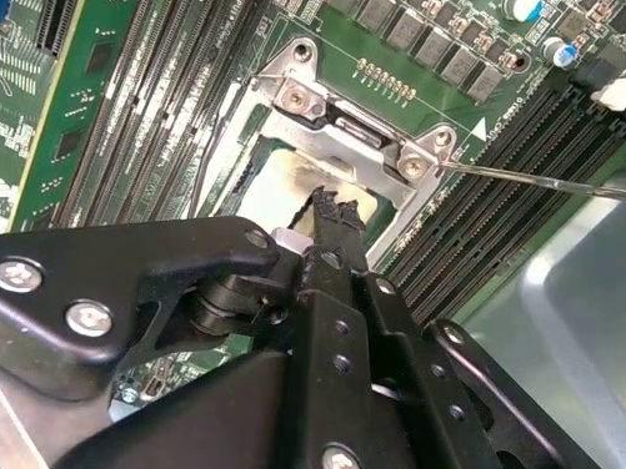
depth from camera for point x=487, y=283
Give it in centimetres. Close to 21 cm.
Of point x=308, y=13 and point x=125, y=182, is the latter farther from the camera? Yes
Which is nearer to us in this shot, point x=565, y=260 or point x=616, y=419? Point x=616, y=419, by the look of it.
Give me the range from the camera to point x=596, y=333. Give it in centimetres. Estimated at 16 cm.
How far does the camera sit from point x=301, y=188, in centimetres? I'd say 17 cm.
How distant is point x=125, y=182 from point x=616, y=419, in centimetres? Straight line: 17 cm.
